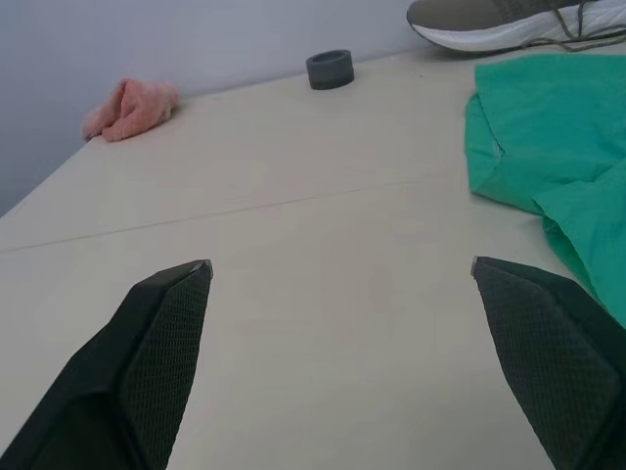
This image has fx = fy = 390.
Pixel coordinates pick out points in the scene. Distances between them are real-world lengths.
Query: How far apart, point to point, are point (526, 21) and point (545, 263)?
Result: 0.400 meters
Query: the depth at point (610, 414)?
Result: 0.057 meters
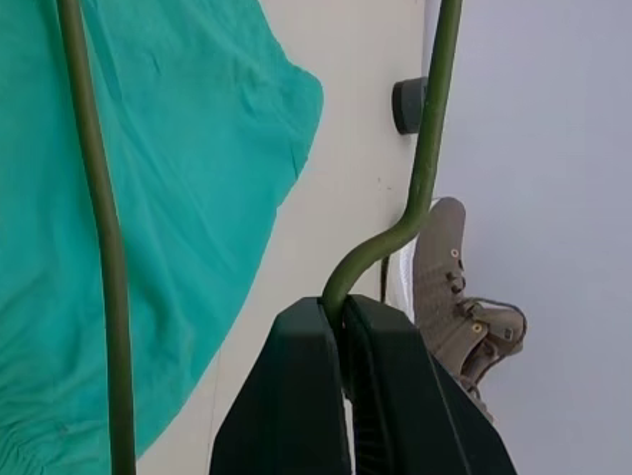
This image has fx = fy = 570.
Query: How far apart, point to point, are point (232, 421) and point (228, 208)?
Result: 0.269 meters
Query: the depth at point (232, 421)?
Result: 0.069 meters
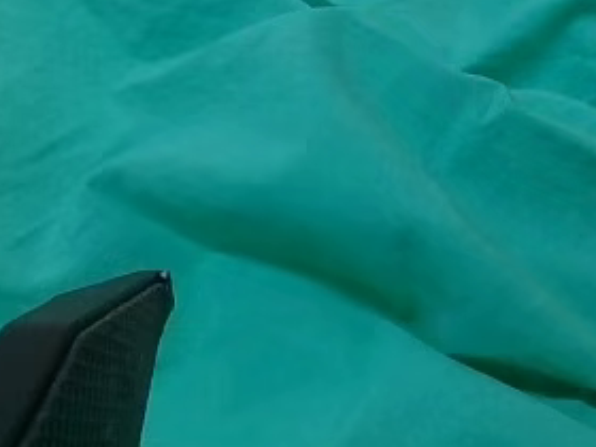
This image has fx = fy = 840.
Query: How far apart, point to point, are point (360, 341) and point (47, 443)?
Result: 0.100 meters
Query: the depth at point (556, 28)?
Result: 0.264 meters
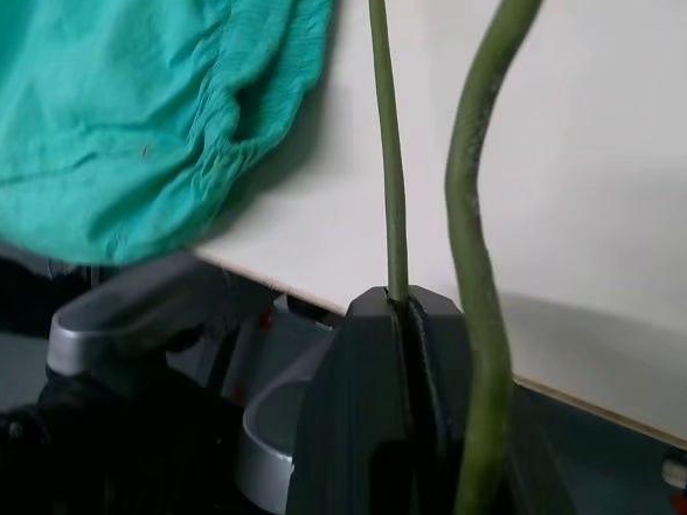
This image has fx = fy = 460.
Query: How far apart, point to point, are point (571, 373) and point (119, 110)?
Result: 0.190 meters
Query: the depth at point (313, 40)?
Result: 0.163 meters
